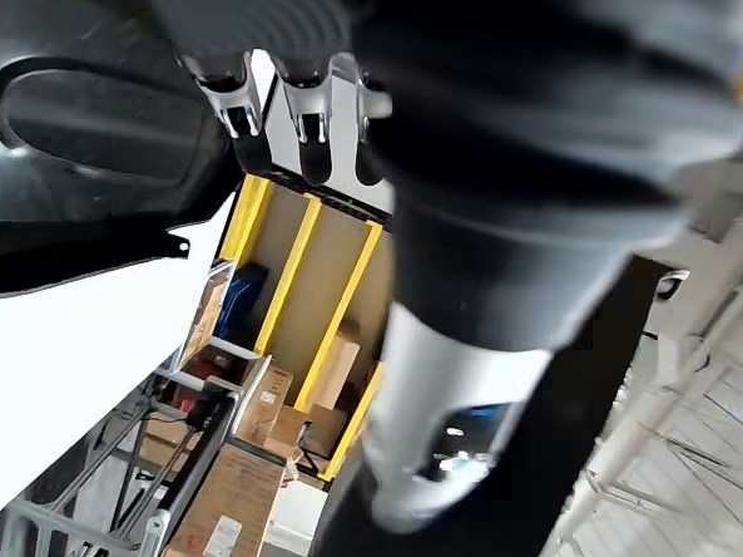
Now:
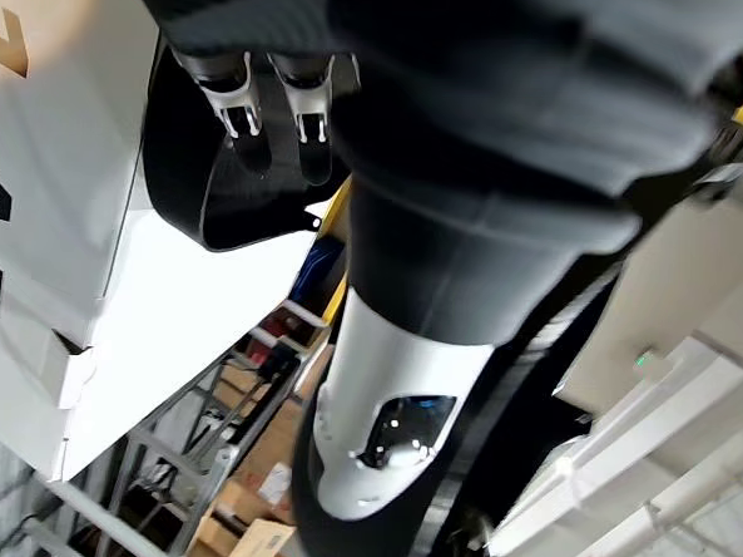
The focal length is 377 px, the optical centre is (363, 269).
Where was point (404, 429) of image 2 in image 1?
moved
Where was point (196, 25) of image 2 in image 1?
on the gripper
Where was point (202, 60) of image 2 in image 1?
on the gripper
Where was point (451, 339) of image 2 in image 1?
moved
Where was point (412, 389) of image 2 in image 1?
moved
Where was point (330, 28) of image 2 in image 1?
on the gripper
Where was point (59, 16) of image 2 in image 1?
out of view
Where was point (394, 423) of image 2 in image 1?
moved
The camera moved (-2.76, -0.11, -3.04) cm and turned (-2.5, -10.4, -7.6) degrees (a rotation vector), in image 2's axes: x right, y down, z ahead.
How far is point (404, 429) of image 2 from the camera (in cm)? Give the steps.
In image 1: it moved, so can't triangulate
Depth by eye ≈ 12.0 cm
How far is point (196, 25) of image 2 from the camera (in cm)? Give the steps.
In image 1: it moves with the camera, so can't triangulate
Depth by eye ≈ 7.5 cm
